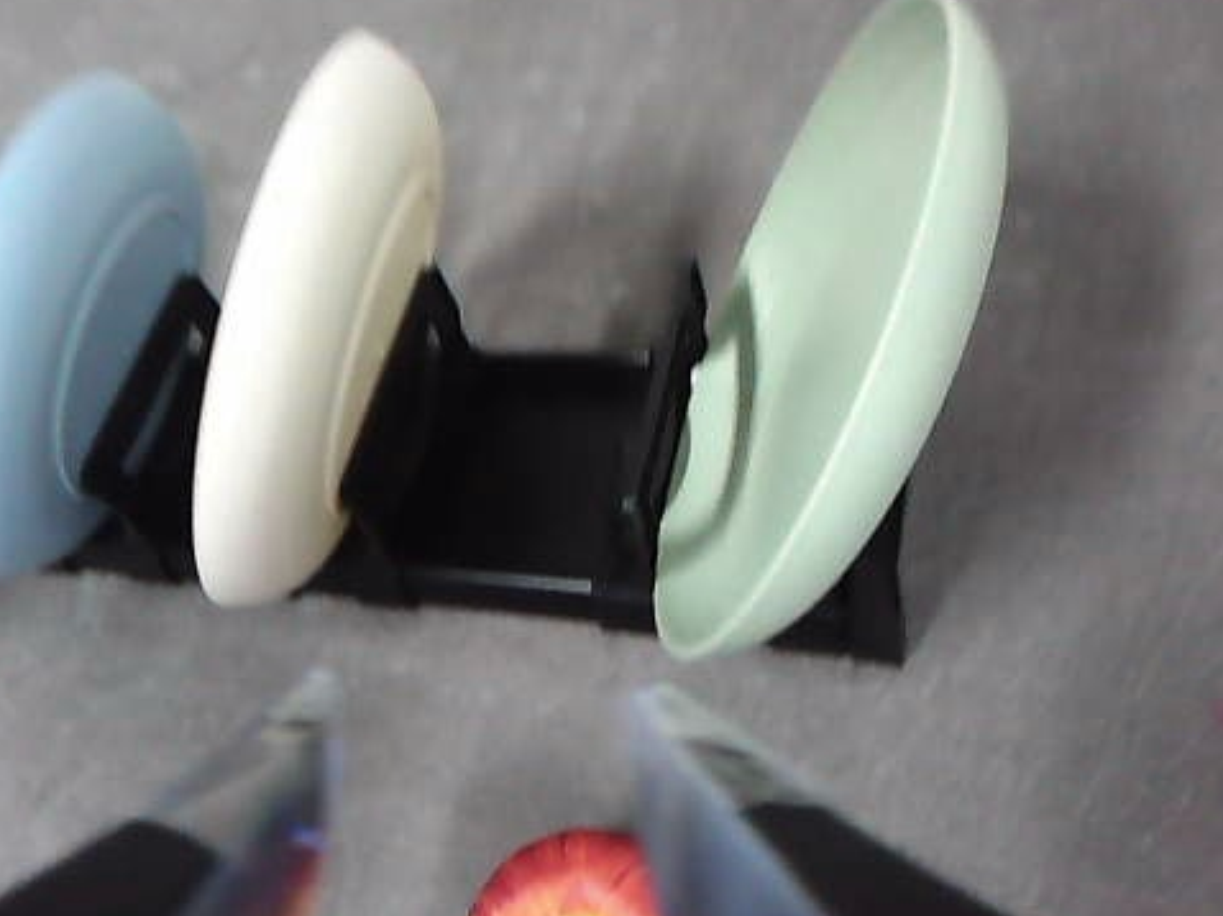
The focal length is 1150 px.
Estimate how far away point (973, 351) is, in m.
0.422
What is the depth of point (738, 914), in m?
0.083
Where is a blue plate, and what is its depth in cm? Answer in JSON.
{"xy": [83, 231], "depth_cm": 38.4}
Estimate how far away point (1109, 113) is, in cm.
45.6
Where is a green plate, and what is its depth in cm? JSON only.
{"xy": [843, 428], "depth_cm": 24.4}
